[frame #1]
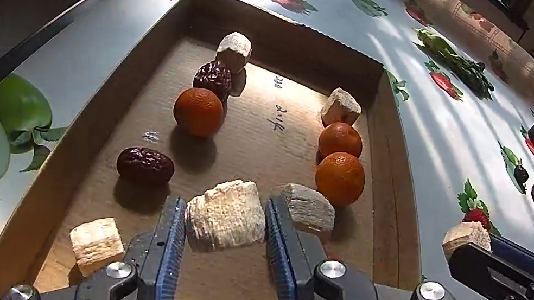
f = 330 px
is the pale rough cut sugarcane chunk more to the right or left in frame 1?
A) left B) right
A) left
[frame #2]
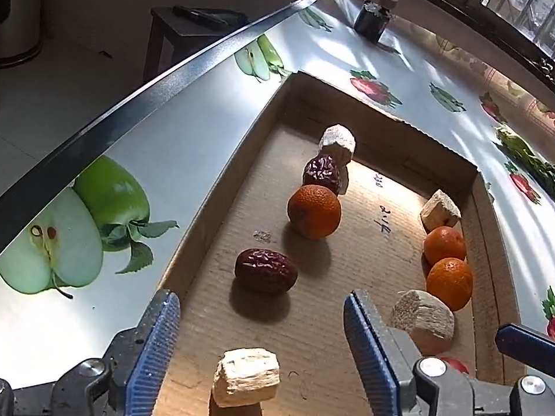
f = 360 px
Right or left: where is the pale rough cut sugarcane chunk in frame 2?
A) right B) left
A) right
